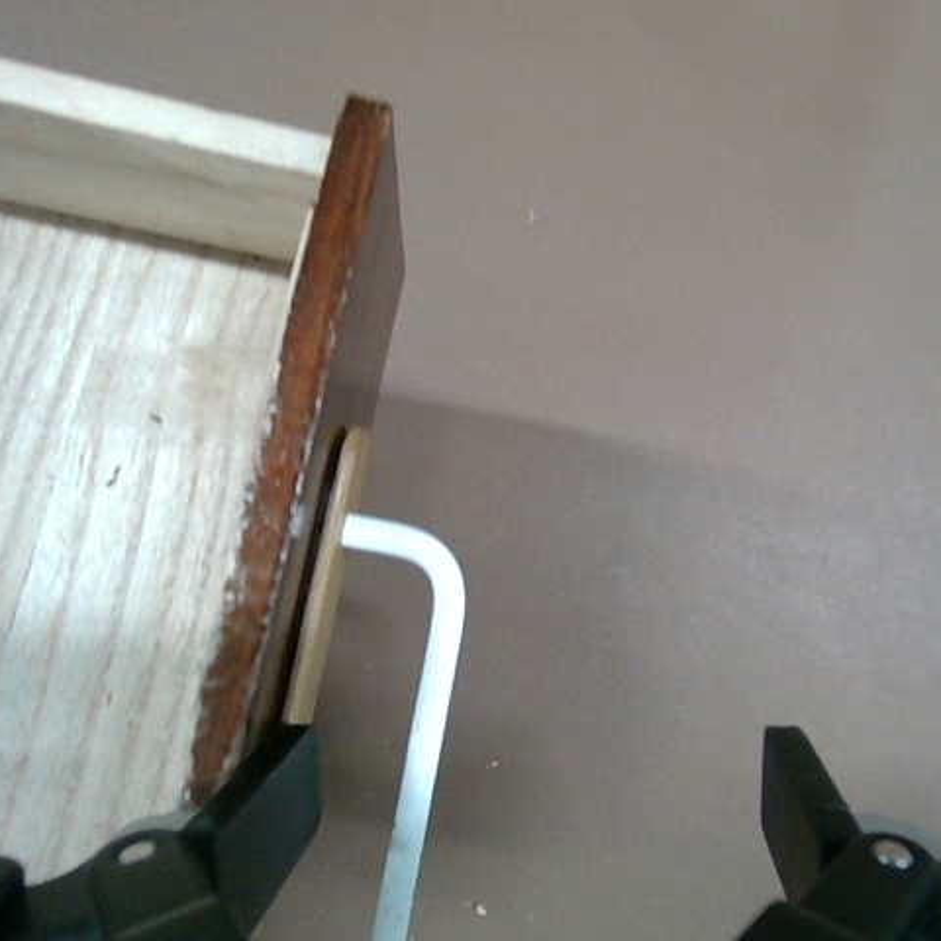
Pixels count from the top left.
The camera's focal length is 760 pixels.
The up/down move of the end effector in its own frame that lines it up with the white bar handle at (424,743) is 0.3cm up.
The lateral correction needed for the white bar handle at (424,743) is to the left.
